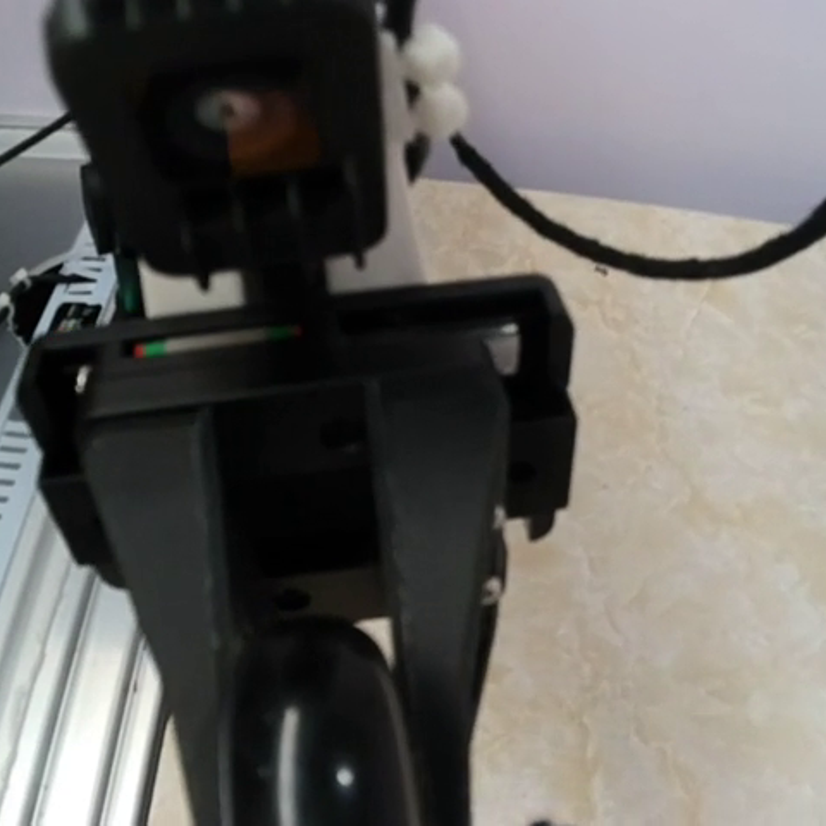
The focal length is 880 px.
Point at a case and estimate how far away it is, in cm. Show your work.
Pixel: (314, 740)
Endpoints: (224, 722), (403, 722)
Size in the image = 403 - 224 = 179 px
Physical size ≈ 1.9 cm
Depth = focal length * physical size / size in the image = 880 * 1.9 / 179 = 9.3 cm
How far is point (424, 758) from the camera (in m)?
0.107
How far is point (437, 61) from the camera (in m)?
0.116
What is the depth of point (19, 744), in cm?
35.7
